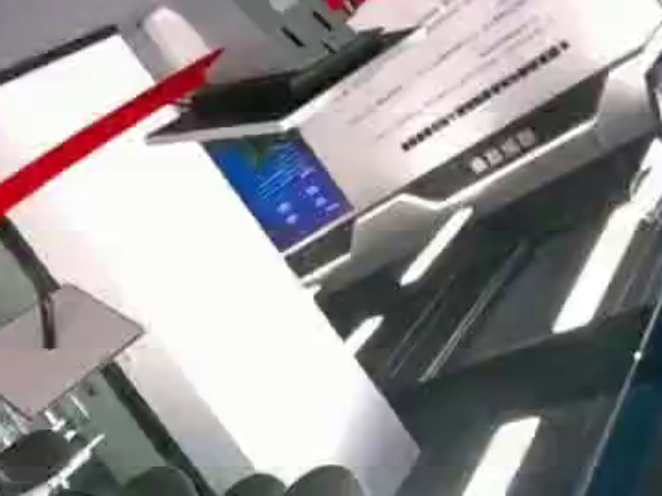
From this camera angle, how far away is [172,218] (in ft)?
12.017

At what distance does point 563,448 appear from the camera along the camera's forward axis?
10.620ft

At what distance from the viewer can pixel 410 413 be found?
4267mm

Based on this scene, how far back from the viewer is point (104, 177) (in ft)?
11.445

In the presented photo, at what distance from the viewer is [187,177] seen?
3823mm

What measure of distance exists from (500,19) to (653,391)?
380.2cm

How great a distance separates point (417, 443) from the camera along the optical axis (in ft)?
13.220

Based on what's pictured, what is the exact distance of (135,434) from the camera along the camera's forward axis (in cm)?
395.6

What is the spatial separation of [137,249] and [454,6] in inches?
145.39

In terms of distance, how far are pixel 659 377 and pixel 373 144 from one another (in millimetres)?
3677

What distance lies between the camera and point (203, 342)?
3.527 metres

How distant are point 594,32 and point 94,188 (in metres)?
4.068

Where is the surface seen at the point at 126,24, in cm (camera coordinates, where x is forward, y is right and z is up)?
(393.9, -103.2, 112.4)

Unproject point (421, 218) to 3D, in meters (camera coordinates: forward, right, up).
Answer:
(6.230, 0.631, 0.213)

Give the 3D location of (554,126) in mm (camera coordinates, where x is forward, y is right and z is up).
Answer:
(6126, 1523, 853)

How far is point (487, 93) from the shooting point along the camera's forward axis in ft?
20.643

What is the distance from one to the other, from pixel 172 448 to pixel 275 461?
0.629 metres

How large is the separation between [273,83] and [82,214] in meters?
2.224
